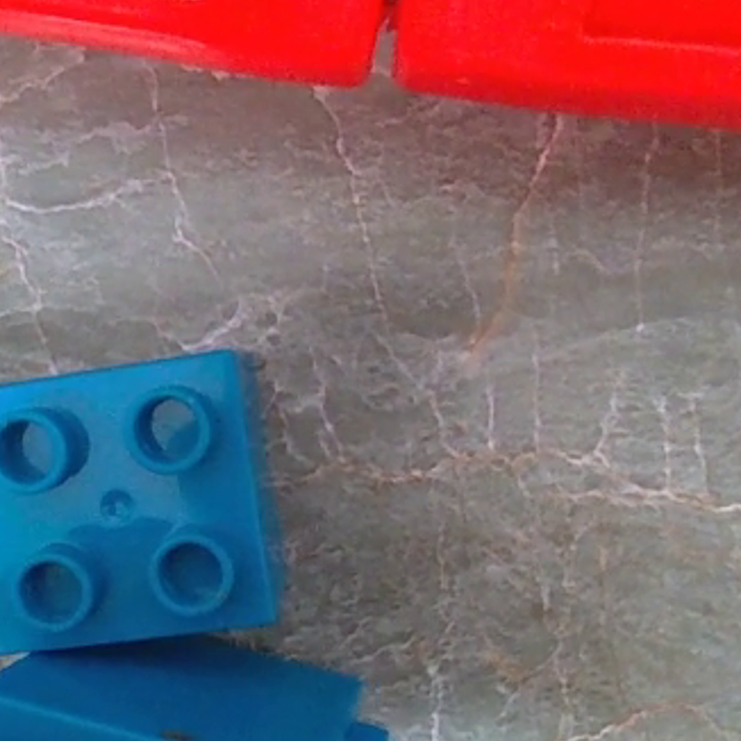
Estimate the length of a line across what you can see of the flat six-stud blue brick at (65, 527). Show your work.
True span ≈ 3.1 cm
Opposite edges: (44, 379), (82, 646)
Apparent span = √((82 - 44)² + (646 - 379)²) = 270 px
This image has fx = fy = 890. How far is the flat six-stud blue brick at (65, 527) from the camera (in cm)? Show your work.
Depth = focal length · true span / apparent span = 890 · 3.1 / 270 = 10.2 cm
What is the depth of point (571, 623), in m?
0.118
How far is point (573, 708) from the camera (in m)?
0.119
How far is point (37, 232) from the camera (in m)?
0.118
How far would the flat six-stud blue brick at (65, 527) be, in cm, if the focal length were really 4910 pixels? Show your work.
Depth = focal length · true span / apparent span = 4910 · 3.1 / 270 = 56.4 cm
